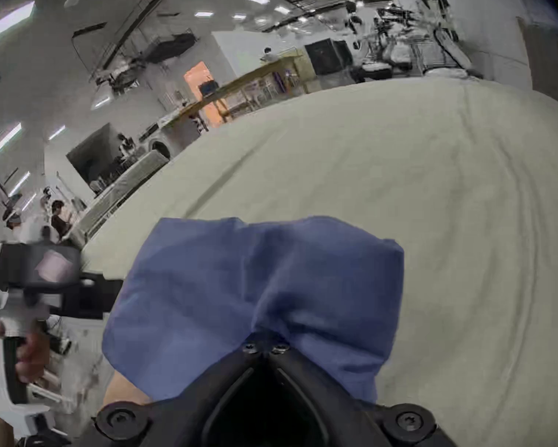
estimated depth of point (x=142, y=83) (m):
5.60
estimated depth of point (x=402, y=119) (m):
0.31
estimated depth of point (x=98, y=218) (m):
1.32
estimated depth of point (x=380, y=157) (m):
0.24
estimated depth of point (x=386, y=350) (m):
0.09
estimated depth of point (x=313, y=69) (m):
6.28
